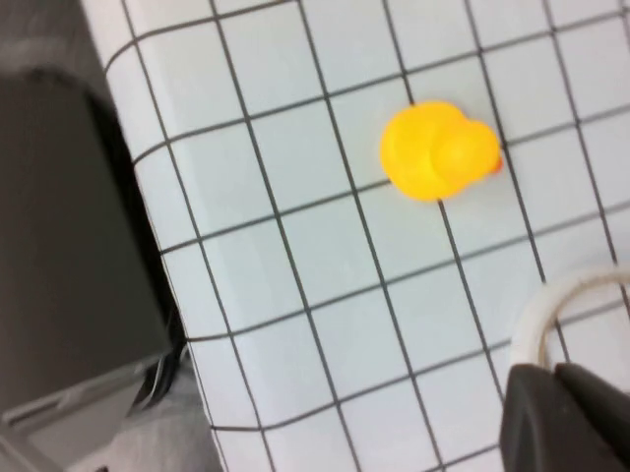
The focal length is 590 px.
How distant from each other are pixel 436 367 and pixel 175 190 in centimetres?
16.6

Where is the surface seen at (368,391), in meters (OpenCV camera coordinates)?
(0.032, 0.079, 0.313)

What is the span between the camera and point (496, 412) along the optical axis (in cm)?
32.4

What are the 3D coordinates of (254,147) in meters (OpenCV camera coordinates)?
(-0.027, -0.049, 0.305)

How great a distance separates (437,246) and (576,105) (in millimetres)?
107

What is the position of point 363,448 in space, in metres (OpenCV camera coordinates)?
(0.030, 0.109, 0.315)

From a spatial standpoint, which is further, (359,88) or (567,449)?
(359,88)

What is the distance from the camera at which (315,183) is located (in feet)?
1.015

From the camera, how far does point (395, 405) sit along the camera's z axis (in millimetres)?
316

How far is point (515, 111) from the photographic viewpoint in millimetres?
319

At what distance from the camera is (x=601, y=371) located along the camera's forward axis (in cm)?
32.5

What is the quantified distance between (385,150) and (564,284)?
0.388ft

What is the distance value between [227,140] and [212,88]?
0.027 m

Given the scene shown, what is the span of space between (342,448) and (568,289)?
0.144 m

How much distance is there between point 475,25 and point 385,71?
5.4cm

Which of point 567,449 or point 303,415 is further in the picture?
point 303,415

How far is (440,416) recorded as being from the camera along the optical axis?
31.9 centimetres

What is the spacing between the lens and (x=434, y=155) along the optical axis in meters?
0.286

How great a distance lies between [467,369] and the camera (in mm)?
320

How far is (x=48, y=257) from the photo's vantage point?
23.39 inches
